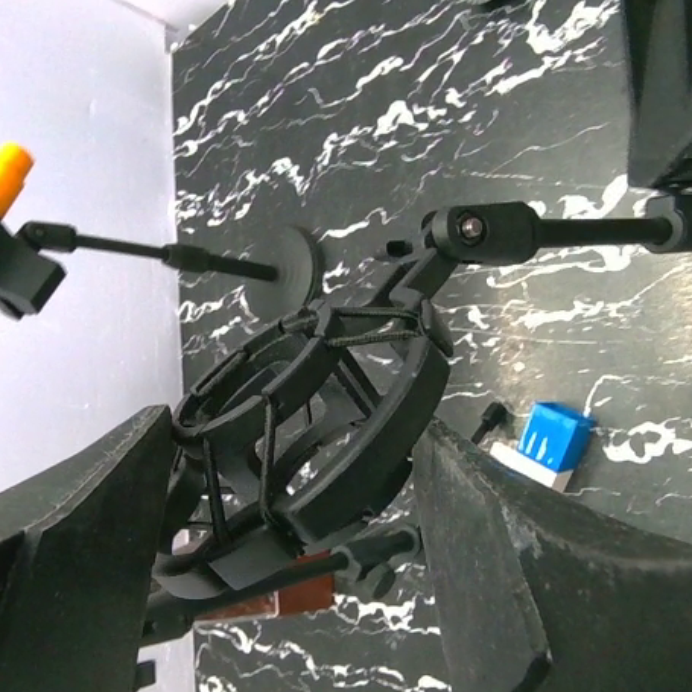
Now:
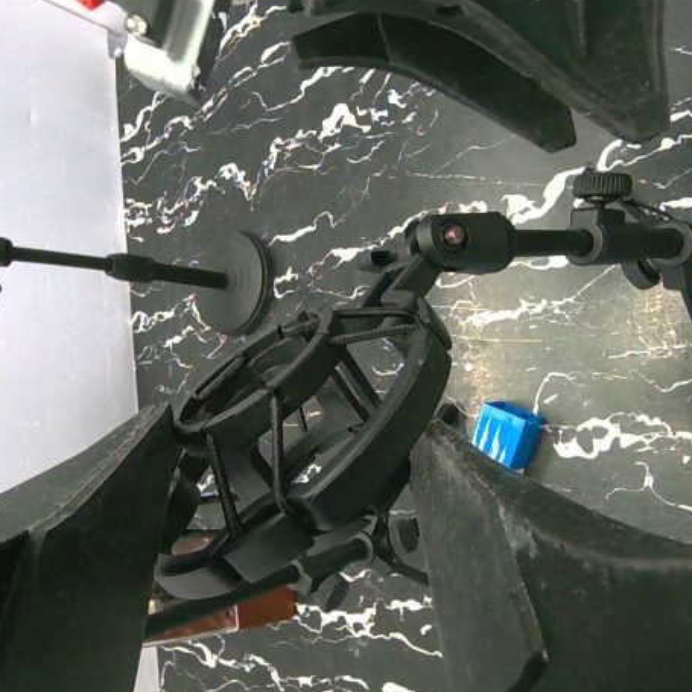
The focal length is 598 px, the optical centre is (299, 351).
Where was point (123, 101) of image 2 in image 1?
[178, 95]
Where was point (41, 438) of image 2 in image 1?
[91, 421]
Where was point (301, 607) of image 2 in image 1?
[339, 598]
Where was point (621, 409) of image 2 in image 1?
[676, 415]
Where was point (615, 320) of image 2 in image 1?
[674, 324]
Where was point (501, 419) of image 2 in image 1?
[551, 419]
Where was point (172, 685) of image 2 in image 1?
[207, 667]
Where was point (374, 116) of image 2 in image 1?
[432, 114]
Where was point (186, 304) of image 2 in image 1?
[234, 296]
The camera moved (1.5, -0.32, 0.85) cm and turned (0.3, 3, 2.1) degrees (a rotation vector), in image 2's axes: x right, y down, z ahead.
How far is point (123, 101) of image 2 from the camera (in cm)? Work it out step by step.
Match in image 1: (178, 95)
Lens distortion: small
With the camera's turn undone = (178, 95) rotated by (-0.3, -3, -2.1) degrees = (136, 101)
Parallax in x = 136 - 123 = 13 px
Pixels from centre = 136 - 299 = -163 px
Depth = (focal length · move right - pixels from centre · move ahead) / parallax = (598 · 1.5 - (-163) · 0.85) / 13 = (897 - (-138.55)) / 13 = 1035.55 / 13 = 79.7 cm
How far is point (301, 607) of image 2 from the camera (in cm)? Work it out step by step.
Match in image 1: (339, 598)
Lens distortion: small
With the camera's turn undone = (339, 598) rotated by (-0.3, -3, -2.1) degrees = (317, 600)
Parallax in x = 317 - 301 = 16 px
Pixels from centre = 317 - 299 = 18 px
Depth = (focal length · move right - pixels from centre · move ahead) / parallax = (598 · 1.5 - 18 · 0.85) / 16 = (897 - 15.3) / 16 = 881.7 / 16 = 55.1 cm
